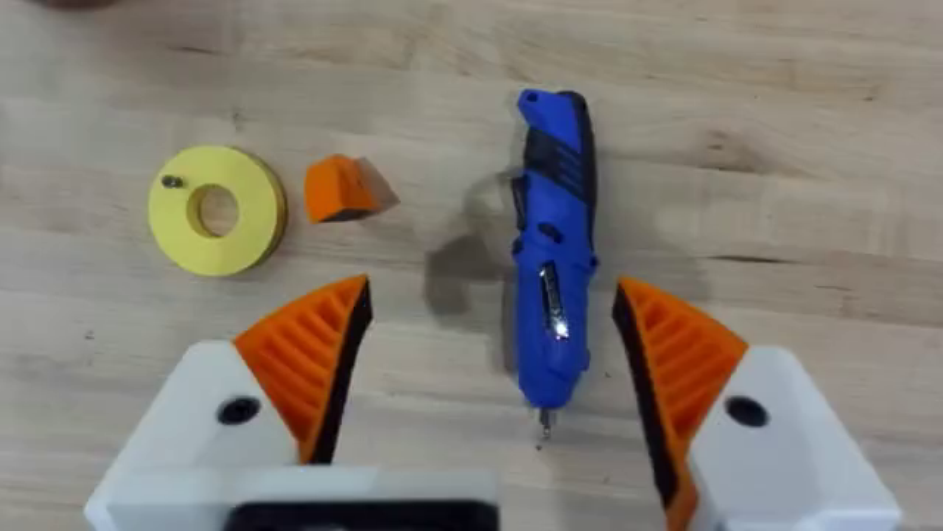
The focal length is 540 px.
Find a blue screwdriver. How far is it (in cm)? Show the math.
Position in the image: (553, 252)
Edges: (552, 91), (556, 407)
Span in the image = √((556 - 552)² + (407 - 91)²) = 316 px
Real span ≈ 20.2 cm
Depth = focal length · real span / span in the image = 540 · 20.2 / 316 = 34.5 cm
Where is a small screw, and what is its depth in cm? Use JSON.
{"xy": [174, 183], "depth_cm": 36.4}
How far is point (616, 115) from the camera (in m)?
0.371
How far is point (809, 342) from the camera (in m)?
0.381
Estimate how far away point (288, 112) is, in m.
0.377
